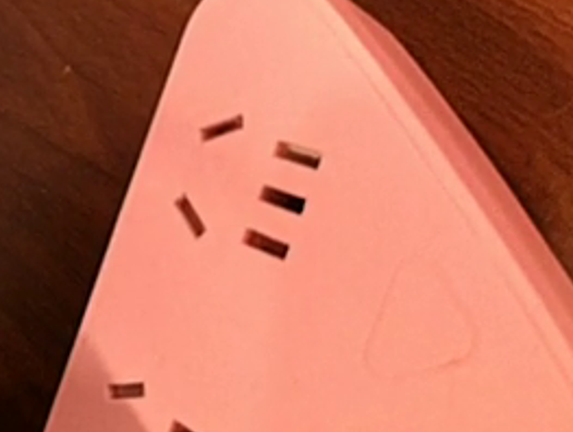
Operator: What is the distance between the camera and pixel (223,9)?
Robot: 10.7 centimetres
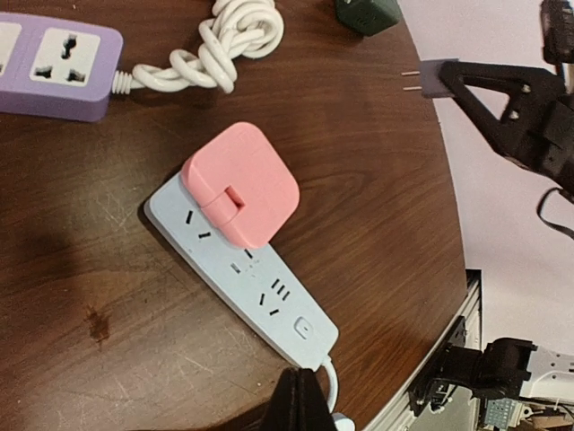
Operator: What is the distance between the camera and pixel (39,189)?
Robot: 12.8 centimetres
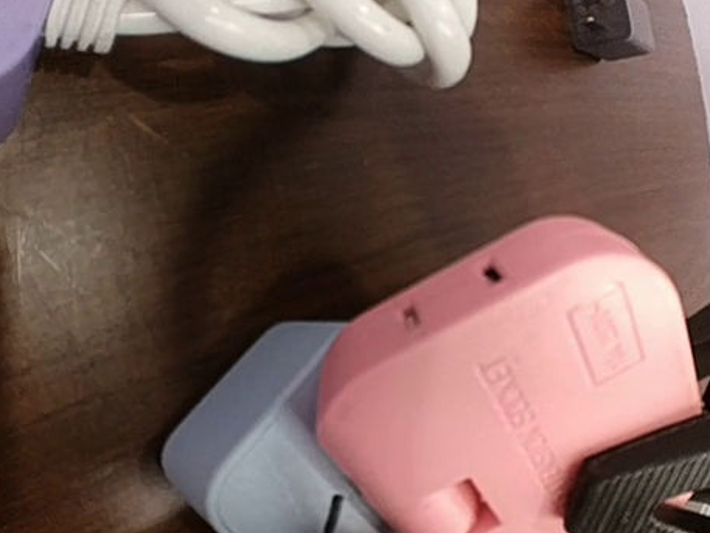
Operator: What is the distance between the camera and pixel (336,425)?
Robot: 7.0 centimetres
